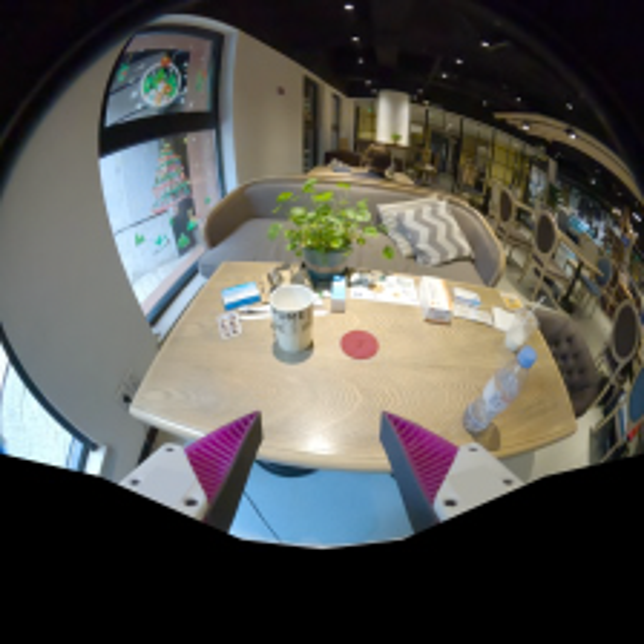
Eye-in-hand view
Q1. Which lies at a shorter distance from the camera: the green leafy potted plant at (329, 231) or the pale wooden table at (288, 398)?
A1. The pale wooden table, I think.

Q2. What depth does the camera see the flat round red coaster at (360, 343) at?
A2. 587 millimeters from the camera.

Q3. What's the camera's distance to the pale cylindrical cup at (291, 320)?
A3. Approximately 485 millimeters.

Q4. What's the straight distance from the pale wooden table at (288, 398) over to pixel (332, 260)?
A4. approx 411 millimeters

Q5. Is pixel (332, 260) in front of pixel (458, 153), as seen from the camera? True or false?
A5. True.

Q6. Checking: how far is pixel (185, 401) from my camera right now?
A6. It's 450 millimeters away.

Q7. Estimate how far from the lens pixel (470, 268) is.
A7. I'd say 1301 millimeters.

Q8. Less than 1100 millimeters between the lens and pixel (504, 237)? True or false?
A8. False.

